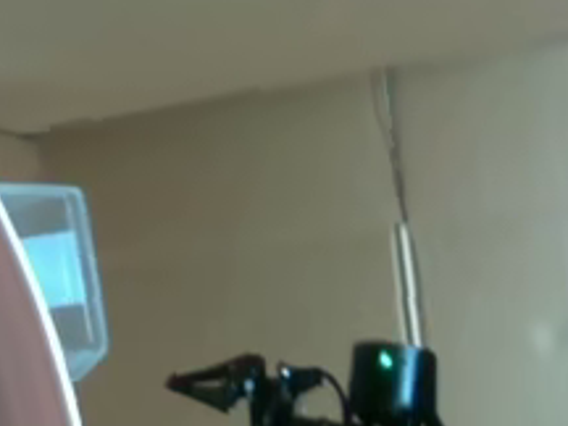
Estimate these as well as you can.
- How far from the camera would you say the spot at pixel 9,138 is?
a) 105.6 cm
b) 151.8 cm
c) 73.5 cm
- a)
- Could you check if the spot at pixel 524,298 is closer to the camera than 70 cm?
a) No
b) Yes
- a)
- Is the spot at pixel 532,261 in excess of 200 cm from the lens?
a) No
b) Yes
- a)
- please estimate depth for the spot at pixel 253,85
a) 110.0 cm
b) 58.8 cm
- a)
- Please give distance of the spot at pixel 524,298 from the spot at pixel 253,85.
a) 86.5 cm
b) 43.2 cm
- b)
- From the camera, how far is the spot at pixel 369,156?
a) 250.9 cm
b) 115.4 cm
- b)
